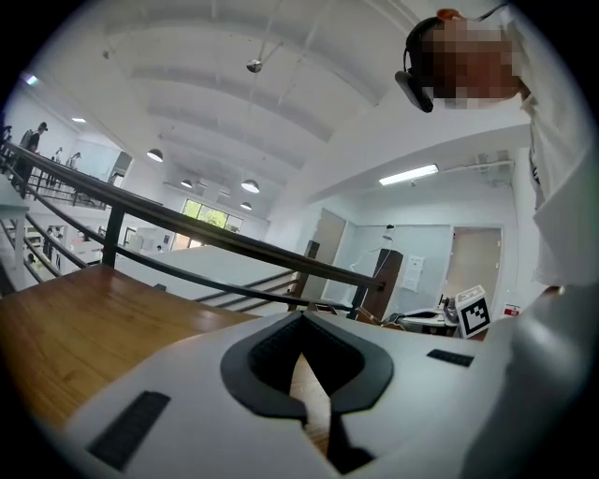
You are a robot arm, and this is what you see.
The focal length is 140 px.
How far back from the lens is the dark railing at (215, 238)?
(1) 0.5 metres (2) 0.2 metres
1

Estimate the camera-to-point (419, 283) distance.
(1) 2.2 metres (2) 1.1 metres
1

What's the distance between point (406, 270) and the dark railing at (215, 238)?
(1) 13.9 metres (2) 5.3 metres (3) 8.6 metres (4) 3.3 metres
4

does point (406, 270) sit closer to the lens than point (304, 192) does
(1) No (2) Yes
2

